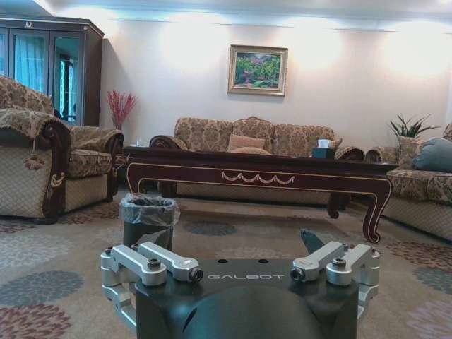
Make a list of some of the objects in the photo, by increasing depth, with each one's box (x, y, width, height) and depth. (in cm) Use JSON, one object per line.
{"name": "black trash can", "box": [119, 194, 61, 56], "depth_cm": 113.6}
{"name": "patterned sofa", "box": [0, 76, 124, 147], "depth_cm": 167.5}
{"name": "beige cushion", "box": [68, 150, 44, 28], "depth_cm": 192.7}
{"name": "patterned sofa", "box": [366, 124, 86, 116], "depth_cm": 199.9}
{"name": "blue tissue box", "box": [312, 148, 23, 11], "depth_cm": 203.6}
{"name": "beige cushion", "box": [387, 169, 48, 32], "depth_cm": 208.4}
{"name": "blue pillow", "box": [413, 138, 39, 35], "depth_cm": 213.7}
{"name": "beige cushion", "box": [398, 136, 28, 34], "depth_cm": 246.9}
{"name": "beige cushion", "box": [443, 124, 9, 17], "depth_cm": 255.7}
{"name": "beige cushion", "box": [230, 147, 41, 8], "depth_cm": 300.0}
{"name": "beige cushion", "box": [227, 134, 38, 18], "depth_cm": 351.0}
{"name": "beige cushion", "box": [273, 124, 61, 33], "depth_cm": 352.4}
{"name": "green potted plant", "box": [389, 114, 50, 24], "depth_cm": 358.4}
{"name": "dark wooden cabinet", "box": [0, 14, 104, 112], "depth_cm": 359.3}
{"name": "beige cushion", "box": [174, 118, 58, 34], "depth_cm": 359.6}
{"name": "patterned sofa", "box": [150, 117, 214, 87], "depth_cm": 359.8}
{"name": "beige cushion", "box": [232, 117, 43, 35], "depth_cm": 360.7}
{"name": "red decorative branch", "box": [107, 90, 30, 40], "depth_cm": 382.7}
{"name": "framed painting", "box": [227, 45, 61, 51], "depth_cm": 383.3}

